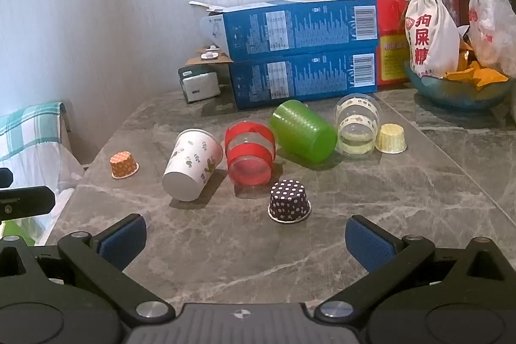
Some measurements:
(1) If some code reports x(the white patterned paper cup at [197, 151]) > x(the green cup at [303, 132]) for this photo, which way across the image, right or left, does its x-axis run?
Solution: left
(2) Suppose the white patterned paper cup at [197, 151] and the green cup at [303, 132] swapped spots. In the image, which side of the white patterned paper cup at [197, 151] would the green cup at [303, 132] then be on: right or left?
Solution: left
